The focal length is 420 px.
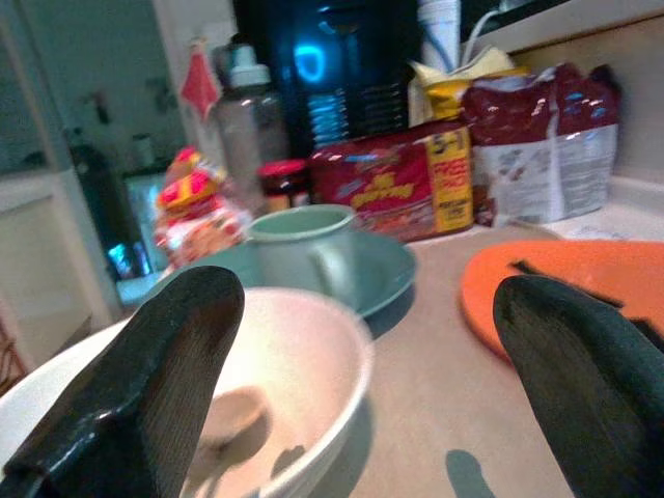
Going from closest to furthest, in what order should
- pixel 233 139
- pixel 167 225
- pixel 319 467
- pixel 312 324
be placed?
1. pixel 319 467
2. pixel 312 324
3. pixel 167 225
4. pixel 233 139

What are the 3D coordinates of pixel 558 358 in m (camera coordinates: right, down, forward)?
(0.040, 0.019, 0.076)

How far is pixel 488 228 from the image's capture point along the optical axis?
49.5cm

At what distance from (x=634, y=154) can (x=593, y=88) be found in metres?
0.09

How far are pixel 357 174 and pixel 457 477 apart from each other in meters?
0.33

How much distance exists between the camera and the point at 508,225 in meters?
0.48

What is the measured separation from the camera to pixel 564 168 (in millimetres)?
467

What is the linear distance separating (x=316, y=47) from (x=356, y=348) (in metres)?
0.54

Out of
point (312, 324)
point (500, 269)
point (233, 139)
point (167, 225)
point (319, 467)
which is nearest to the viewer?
point (319, 467)

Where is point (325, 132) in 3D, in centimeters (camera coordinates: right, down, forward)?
(-1.7, -17.9, 63.4)

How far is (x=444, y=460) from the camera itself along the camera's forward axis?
0.646 feet

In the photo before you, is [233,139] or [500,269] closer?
[500,269]

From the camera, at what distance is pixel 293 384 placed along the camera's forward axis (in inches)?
8.43

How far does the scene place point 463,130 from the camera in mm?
466

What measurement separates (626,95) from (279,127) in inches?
15.91

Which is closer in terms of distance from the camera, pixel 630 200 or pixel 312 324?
pixel 312 324

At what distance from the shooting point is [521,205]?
47.4 cm

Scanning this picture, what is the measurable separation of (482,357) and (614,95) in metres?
0.38

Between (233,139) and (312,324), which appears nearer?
(312,324)

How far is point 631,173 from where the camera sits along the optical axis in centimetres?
47.2

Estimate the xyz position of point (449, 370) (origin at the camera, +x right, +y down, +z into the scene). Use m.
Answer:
(0.069, 0.073, 0.258)

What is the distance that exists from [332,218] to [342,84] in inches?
14.13

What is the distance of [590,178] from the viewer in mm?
476
